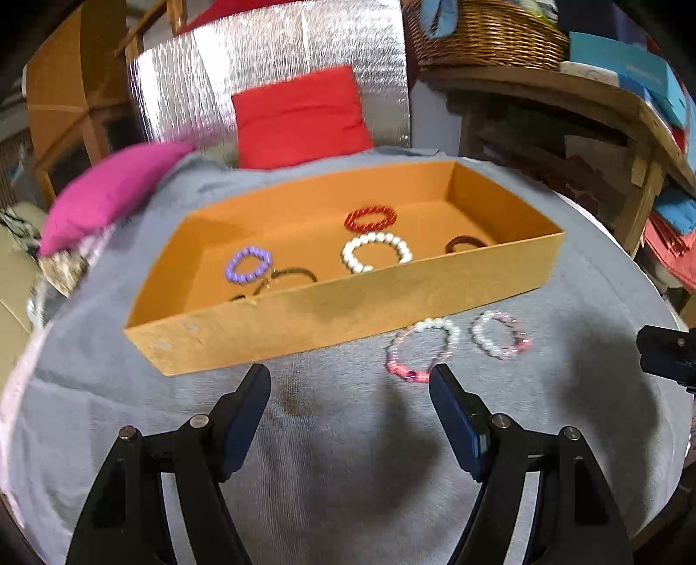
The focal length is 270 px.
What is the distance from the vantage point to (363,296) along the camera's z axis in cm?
16.5

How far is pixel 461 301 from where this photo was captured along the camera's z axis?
0.190 m

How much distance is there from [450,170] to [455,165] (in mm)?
11

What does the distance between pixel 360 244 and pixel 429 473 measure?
21.4 centimetres

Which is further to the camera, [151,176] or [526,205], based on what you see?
[151,176]

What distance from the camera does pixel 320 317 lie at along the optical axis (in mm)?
170

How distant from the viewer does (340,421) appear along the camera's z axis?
151 mm

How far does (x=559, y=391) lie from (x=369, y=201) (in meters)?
0.297

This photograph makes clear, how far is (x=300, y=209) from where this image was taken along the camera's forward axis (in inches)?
12.50

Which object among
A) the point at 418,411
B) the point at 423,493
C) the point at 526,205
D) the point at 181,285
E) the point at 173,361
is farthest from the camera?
the point at 181,285

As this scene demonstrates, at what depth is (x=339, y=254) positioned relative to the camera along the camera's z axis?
0.269m

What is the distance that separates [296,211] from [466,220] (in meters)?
0.215

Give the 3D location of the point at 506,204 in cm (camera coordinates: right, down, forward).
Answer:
(17.4, -10.2, 24.2)

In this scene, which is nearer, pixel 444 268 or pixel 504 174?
pixel 444 268

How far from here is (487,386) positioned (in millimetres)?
153

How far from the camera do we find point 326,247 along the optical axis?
28.3cm

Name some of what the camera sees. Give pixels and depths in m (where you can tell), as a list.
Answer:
- orange box [330, 311]: 0.168 m
- dark bracelet [465, 244]
- grey cloth [348, 456]: 0.134 m
- white bracelet [377, 251]
- red cushion [300, 117]: 0.654 m
- pink cushion [108, 196]

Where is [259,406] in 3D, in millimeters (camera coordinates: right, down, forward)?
(-35, 43, 96)
